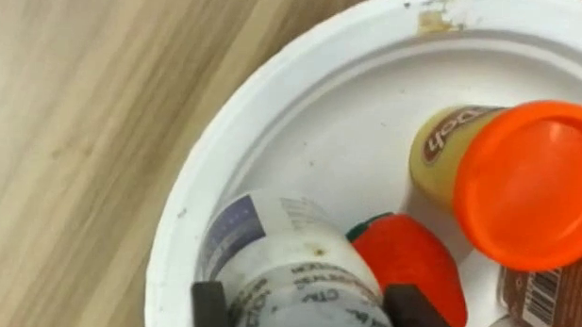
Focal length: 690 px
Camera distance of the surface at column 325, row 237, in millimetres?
181mm.
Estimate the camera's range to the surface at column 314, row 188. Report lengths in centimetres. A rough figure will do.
26cm.
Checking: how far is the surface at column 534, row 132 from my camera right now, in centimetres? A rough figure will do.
22cm.
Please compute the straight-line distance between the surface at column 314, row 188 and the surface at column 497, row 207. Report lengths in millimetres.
67mm.
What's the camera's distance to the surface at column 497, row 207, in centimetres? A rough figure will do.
22cm.
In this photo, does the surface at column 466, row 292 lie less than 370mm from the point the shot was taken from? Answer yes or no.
Yes.
